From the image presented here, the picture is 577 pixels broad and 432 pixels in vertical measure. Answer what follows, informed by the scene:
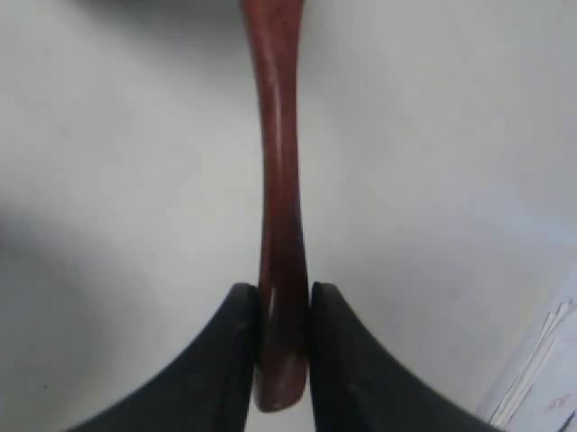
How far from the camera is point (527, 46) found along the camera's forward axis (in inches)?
11.55

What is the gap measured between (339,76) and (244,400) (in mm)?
174

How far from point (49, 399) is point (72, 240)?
2.99 inches

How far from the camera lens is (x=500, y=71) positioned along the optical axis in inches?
11.32

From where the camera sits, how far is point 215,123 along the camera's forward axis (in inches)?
7.92

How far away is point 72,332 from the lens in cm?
19.7

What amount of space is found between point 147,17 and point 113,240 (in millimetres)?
93

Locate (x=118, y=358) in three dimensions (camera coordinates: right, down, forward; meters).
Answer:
(-0.080, 0.076, 0.212)

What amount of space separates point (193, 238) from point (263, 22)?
0.451ft

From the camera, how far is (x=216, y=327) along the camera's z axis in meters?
0.091

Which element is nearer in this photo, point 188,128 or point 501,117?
point 188,128

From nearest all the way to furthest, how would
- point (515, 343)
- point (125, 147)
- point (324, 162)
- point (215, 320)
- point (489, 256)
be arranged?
point (215, 320), point (125, 147), point (324, 162), point (489, 256), point (515, 343)

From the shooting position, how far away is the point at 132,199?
19.3cm

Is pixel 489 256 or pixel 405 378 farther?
pixel 489 256

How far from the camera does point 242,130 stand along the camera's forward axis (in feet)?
0.685

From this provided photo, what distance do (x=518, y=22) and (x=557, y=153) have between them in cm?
12.2

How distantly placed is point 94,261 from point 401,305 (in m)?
0.206

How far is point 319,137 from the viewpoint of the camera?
232mm

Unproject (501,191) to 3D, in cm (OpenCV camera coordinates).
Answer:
(15.7, -0.5, 32.9)

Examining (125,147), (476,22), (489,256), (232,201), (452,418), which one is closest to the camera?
(452,418)

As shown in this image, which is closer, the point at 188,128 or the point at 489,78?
the point at 188,128

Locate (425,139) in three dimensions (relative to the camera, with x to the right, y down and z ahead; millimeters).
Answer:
(84, -35, 273)

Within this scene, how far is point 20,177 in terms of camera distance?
169 millimetres
